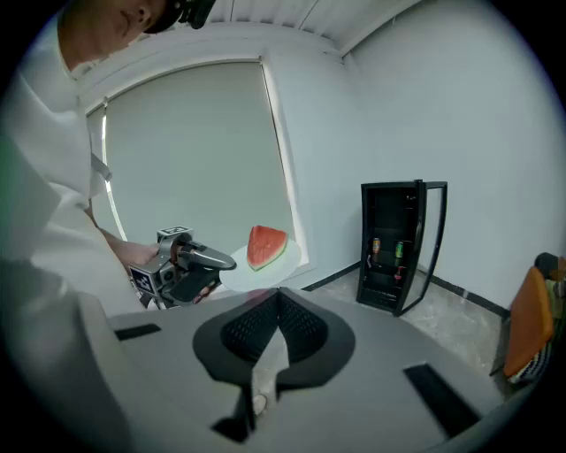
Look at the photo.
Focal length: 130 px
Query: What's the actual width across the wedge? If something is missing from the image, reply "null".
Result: 6.1 centimeters
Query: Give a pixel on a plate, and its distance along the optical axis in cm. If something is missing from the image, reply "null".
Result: x=281, y=263, 21.3 centimeters
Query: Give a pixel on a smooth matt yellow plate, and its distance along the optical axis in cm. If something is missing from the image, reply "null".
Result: null
